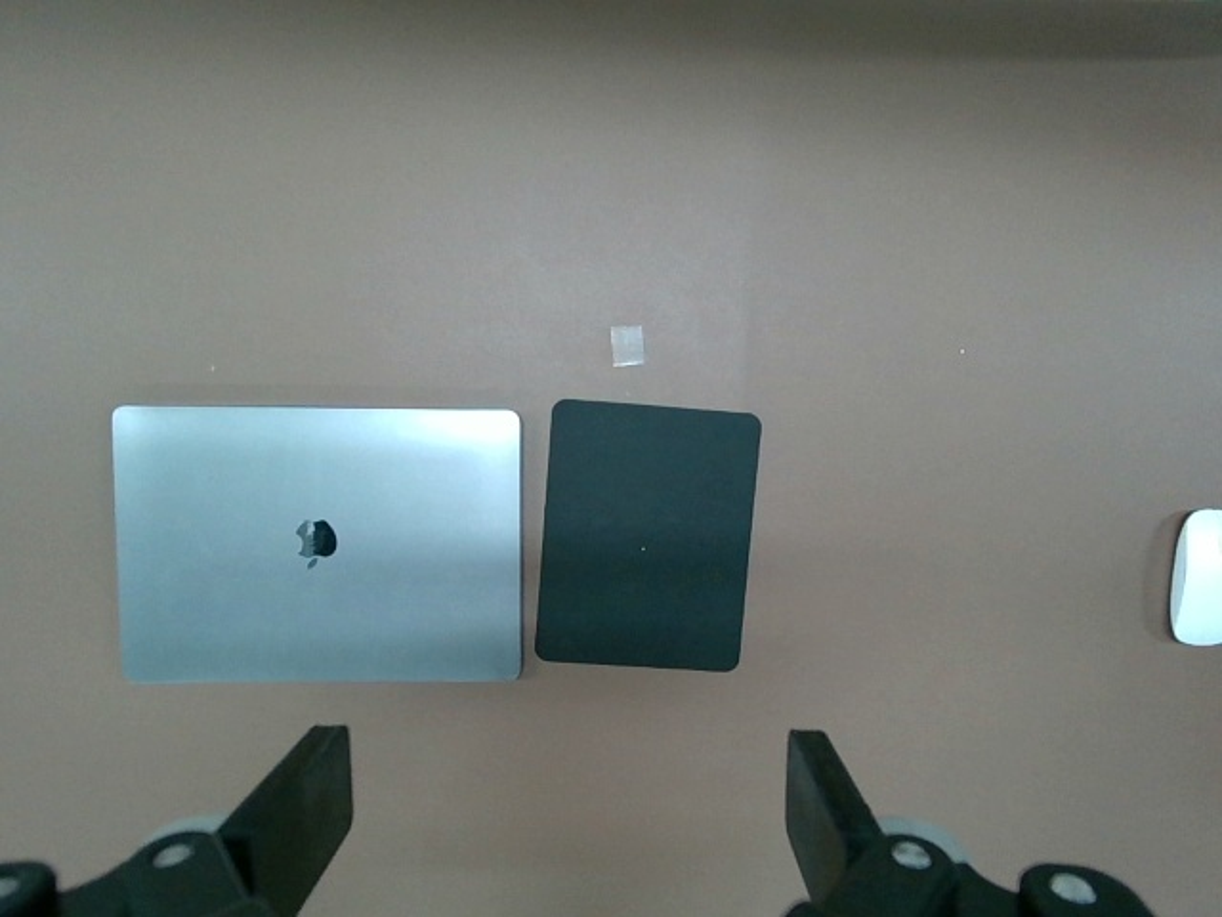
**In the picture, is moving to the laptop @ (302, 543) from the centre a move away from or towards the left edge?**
Towards

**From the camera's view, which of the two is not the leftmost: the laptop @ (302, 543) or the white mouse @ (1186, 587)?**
The white mouse

